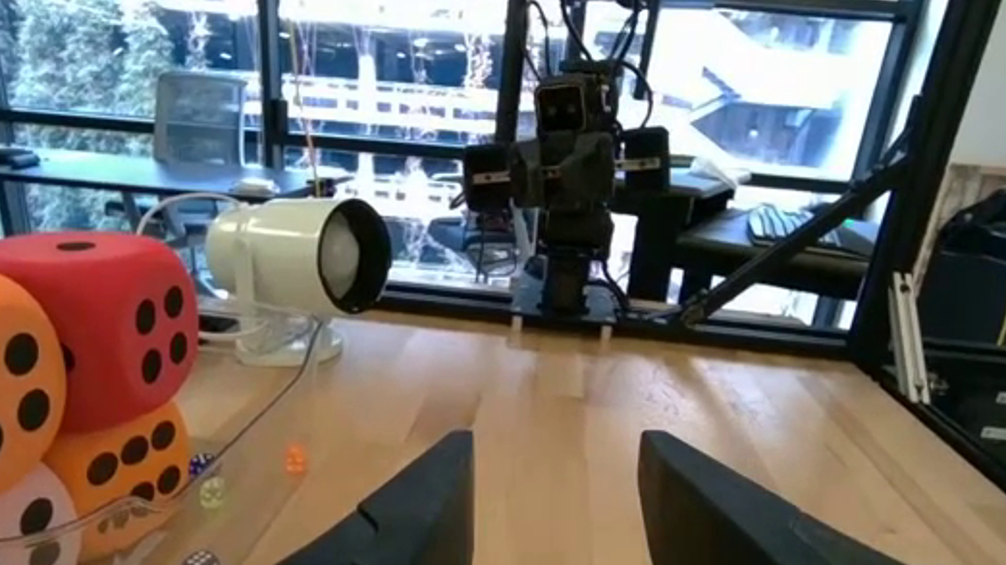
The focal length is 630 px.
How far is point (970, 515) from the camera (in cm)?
41.9
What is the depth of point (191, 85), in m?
2.31
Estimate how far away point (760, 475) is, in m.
0.44
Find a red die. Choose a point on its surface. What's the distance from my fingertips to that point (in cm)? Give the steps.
Where the fingertips would meet: pixel (551, 458), depth ≈ 11.0 cm
Red die: pixel (108, 282), depth ≈ 29.1 cm
Forward = object depth − fingertip depth = 29.1 − 11.0 = 18.1 cm
Right of the fingertips ≈ -19.1 cm
Down from the fingertips ≈ -5.1 cm
Straight-line distance = √(forward² + right² + down²) = √(18.1² + (-19.1)² + (-5.1)²) = 26.8 cm
